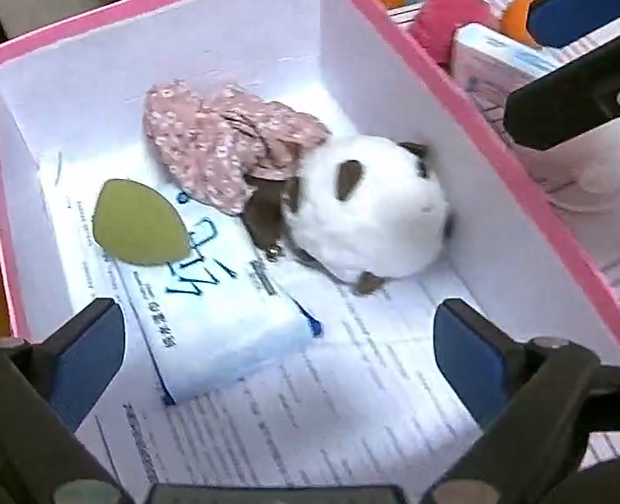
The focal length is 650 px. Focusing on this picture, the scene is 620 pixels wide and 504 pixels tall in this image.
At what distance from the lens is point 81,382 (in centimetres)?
11.7

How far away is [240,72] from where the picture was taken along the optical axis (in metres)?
0.372

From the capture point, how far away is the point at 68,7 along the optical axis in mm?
1004

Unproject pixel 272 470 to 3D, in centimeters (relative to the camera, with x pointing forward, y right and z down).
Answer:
(28.3, -1.6, 10.0)

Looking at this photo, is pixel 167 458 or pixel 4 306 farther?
pixel 4 306

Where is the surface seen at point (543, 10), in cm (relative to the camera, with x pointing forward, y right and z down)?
(18.5, 7.5, -7.4)

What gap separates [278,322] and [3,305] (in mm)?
899

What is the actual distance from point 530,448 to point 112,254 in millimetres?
271

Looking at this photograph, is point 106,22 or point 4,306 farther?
point 4,306

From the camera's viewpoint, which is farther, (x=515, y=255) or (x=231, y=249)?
(x=231, y=249)

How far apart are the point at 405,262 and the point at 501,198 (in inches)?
2.45

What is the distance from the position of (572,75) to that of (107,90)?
0.888ft

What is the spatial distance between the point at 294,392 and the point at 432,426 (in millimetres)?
67

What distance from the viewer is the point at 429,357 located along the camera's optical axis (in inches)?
12.20

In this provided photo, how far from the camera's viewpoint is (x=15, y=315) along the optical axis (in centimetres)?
21.1

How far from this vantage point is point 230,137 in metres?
0.317

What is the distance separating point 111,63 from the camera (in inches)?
12.87

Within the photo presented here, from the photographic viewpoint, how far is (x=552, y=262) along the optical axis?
9.41 inches

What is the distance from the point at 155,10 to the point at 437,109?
0.507 ft

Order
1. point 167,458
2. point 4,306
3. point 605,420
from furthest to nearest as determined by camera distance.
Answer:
point 4,306
point 167,458
point 605,420

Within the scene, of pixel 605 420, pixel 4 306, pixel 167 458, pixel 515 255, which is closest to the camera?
pixel 605 420

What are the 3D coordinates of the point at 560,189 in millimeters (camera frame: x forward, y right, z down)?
(366, 151, -34)

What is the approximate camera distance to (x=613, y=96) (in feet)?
0.436
